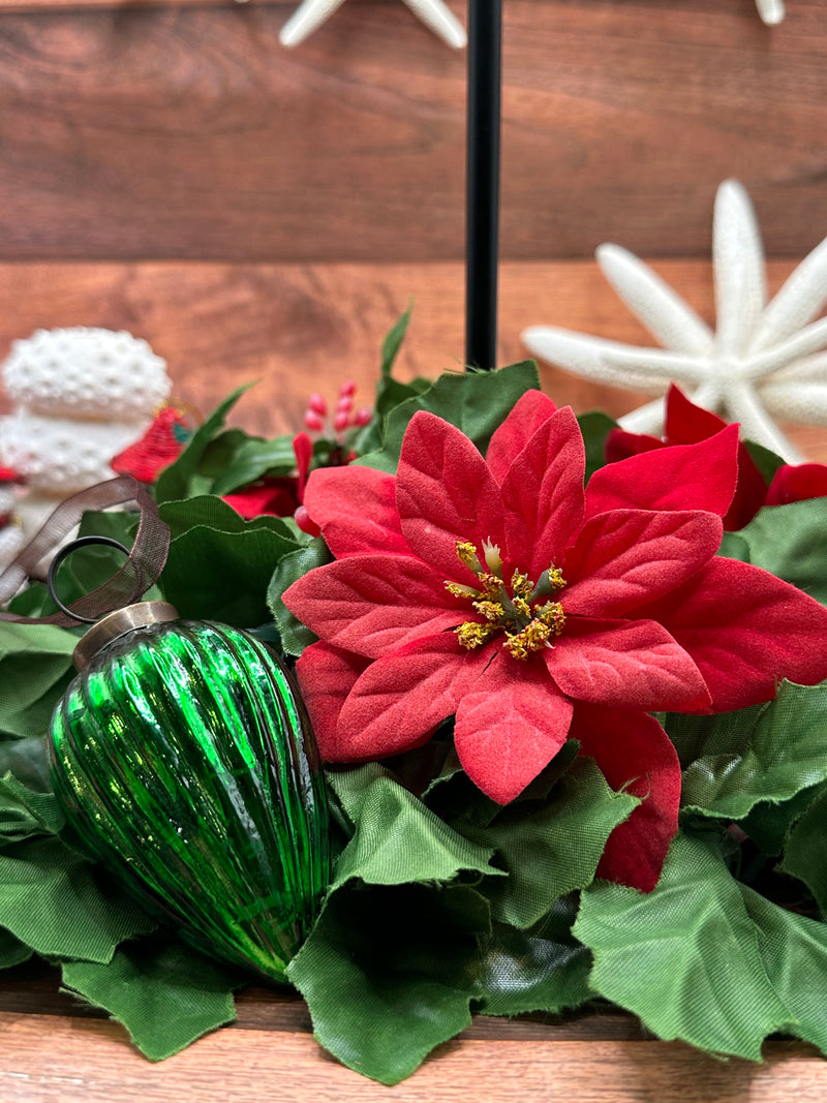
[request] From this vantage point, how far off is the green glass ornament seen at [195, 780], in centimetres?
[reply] about 29.8 centimetres
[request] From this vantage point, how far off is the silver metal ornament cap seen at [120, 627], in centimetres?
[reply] about 32.1 centimetres
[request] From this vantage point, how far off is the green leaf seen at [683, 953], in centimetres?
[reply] about 27.8 centimetres
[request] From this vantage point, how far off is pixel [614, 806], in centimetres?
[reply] about 28.8 centimetres
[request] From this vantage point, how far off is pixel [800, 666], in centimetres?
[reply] about 29.6 centimetres
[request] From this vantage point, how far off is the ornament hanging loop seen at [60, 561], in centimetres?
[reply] about 34.6 centimetres
